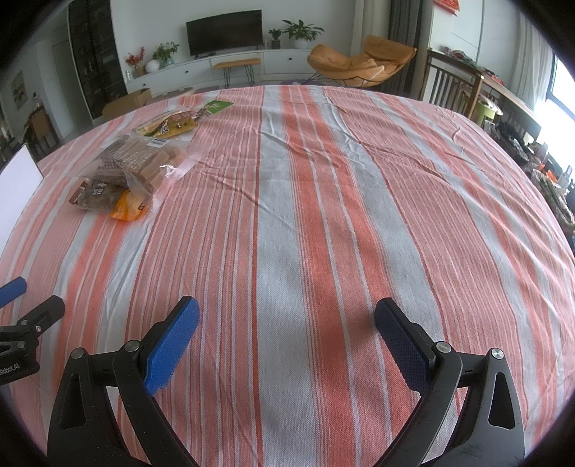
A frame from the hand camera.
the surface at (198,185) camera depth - 16.1 cm
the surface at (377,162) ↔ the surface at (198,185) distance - 15.2 cm
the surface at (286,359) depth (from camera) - 9.0 cm
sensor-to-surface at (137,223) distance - 14.0 cm
